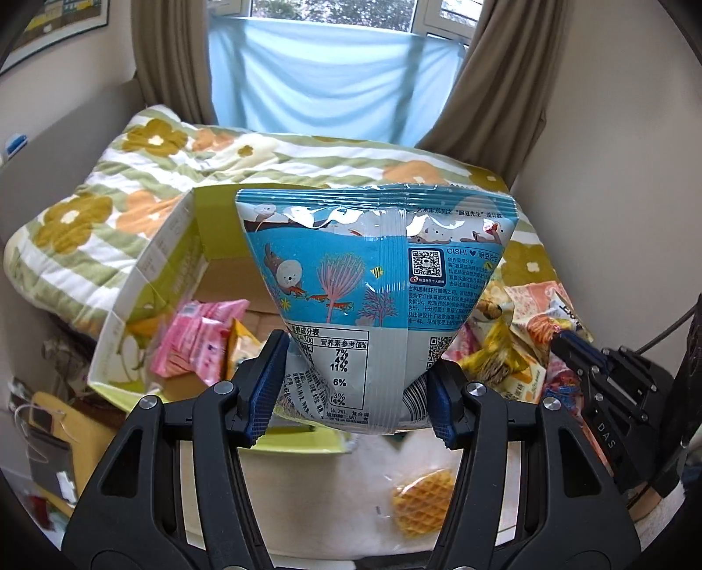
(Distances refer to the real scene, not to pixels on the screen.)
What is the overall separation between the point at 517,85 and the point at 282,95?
118.4cm

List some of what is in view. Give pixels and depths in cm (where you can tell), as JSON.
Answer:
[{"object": "waffle snack", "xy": [421, 504]}, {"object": "yellow-green cardboard box", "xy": [132, 316], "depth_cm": 23.0}, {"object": "blue Oishi snack bag", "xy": [373, 290], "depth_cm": 8.9}]

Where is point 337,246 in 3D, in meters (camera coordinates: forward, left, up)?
(0.090, 0.005, 0.008)

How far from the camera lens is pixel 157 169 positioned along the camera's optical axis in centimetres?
79.4

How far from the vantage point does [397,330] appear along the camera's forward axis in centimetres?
8.7

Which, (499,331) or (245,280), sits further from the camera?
(245,280)

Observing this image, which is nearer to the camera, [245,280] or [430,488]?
[430,488]

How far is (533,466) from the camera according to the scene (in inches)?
1.98

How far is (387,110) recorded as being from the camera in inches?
47.19

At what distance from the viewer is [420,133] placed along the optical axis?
4.222 ft

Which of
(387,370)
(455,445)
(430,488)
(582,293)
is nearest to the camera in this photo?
(455,445)

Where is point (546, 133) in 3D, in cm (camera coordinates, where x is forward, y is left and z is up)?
(94.5, -95.7, 67.1)

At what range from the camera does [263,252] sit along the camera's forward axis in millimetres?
95

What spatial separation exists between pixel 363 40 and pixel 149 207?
1158 millimetres

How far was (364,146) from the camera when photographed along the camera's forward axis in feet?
3.691

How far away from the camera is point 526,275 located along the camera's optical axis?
2.395 feet

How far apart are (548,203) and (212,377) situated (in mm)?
1348

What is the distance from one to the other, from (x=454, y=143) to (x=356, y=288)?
4.669 ft
